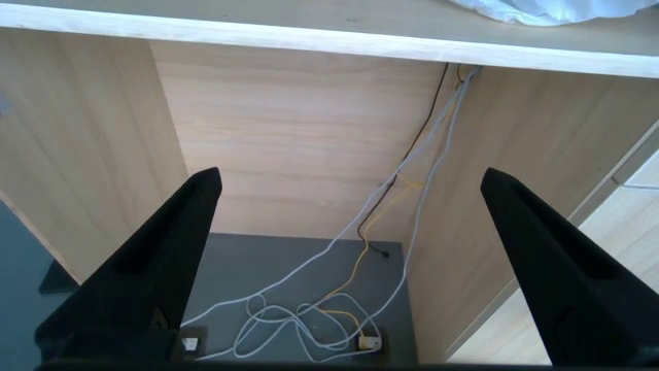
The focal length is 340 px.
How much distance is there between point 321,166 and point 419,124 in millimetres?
306

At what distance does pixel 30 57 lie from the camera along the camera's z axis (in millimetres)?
476

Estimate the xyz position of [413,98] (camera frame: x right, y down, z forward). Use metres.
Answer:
(0.210, -0.240, 0.861)

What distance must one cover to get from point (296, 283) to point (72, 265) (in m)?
0.682

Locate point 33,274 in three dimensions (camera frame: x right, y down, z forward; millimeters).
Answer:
(-915, 247, 1052)

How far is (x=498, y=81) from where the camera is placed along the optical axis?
689mm

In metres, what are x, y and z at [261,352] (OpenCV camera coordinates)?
(-0.208, 0.476, 1.026)

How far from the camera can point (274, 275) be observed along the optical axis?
1175mm

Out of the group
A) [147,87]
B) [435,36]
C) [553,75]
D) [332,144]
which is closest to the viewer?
[435,36]

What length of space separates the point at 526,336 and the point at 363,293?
527 mm

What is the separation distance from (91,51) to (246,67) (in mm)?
312

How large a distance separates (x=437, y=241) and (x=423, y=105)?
369 mm

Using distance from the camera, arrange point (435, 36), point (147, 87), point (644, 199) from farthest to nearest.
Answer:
point (147, 87) → point (644, 199) → point (435, 36)

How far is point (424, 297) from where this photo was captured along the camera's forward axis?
1.024m

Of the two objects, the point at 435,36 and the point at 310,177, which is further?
the point at 310,177

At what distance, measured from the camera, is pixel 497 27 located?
0.941 ft

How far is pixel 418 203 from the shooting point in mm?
1120

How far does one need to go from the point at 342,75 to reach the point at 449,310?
0.633 metres

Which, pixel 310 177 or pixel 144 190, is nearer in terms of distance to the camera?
pixel 144 190

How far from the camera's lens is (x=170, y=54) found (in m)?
0.785

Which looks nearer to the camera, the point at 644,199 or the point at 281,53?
the point at 644,199

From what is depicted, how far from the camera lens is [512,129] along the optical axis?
2.083 ft

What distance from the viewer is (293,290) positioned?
1.146 m
